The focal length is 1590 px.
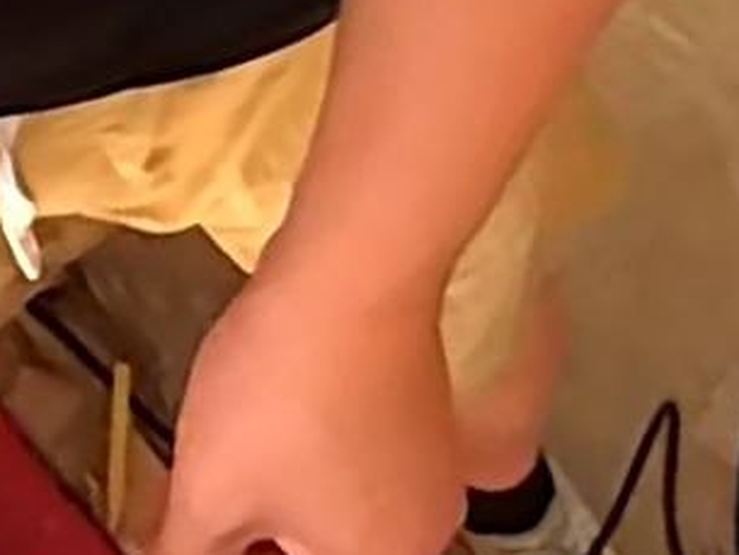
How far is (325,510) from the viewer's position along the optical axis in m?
0.45

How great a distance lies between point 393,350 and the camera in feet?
1.44

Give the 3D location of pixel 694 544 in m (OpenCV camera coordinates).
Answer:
(0.273, 0.224, 1.312)

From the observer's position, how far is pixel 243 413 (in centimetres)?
44.6

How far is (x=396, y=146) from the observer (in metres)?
0.41

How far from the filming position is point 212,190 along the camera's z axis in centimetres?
63.0

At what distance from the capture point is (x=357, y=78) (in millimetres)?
418

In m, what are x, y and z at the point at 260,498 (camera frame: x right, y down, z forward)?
(-0.030, 0.062, 0.448)

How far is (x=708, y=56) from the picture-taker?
1.43 meters

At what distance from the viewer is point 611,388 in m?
1.34

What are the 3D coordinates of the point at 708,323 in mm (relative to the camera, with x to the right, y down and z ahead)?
(295, 40, 1361)

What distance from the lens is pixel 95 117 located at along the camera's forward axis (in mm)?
565
